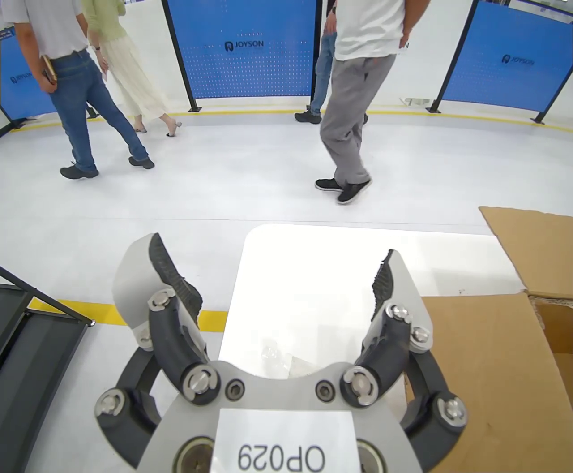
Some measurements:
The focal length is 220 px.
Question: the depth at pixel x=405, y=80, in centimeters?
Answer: ~223cm

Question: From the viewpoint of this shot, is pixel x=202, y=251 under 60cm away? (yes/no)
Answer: No

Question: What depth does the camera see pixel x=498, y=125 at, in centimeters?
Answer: ~230cm

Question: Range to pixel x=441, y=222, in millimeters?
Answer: ~1345mm

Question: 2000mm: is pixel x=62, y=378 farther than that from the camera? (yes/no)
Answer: No

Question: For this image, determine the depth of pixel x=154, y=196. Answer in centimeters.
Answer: ~156cm

